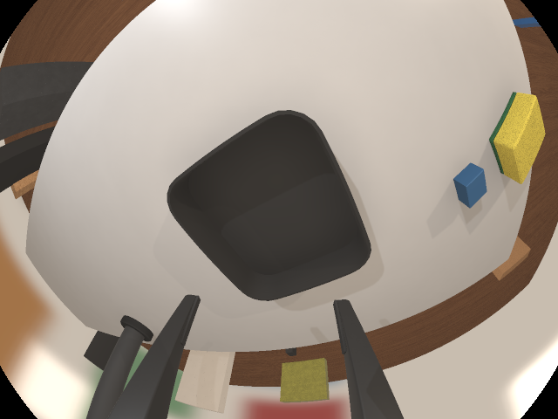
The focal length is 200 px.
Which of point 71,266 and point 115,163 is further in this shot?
point 71,266

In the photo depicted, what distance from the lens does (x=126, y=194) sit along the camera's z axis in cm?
17.1

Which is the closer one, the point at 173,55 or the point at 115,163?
the point at 173,55

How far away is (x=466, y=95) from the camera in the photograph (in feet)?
0.339

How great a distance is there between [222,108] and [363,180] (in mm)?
125

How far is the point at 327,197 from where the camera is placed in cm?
15.9

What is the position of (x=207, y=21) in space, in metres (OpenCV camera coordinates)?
(-0.055, -0.144, 0.097)

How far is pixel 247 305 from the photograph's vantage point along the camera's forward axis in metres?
0.240

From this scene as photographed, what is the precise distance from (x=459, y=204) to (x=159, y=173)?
0.311 meters

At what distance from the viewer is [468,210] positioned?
0.157m

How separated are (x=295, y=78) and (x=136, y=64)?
14.2cm

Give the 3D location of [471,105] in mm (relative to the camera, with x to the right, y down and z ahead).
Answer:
(183, -99, 106)

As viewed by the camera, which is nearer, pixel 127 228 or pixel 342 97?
pixel 342 97

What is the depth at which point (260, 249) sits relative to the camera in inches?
7.40

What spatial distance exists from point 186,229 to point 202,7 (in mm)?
182

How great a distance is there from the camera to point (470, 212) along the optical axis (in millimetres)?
158

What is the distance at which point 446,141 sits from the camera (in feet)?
0.420
